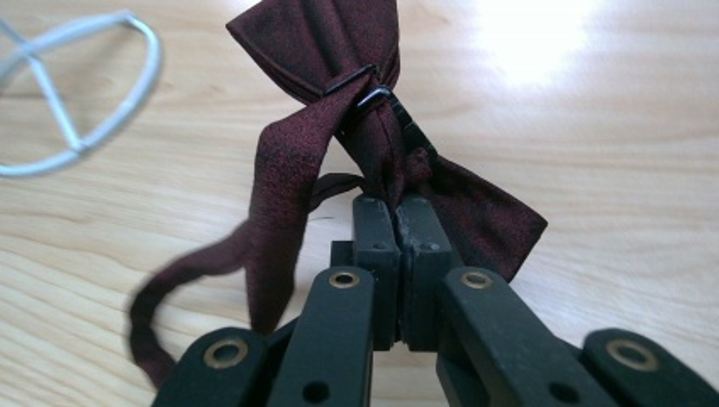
Query: Report the depth value at the spot at pixel column 250, row 87. No need to be exact. Reply in plain English.
Result: Roughly 216 mm.
Query: distance camera the spot at pixel column 117, row 268
No need to be exact. Reply in plain English.
Result: About 178 mm from the camera.
Query: Say the depth of the spot at pixel column 426, row 131. No need to be exact. Reply in plain English.
Result: The camera is 180 mm from the spot at pixel column 426, row 131.
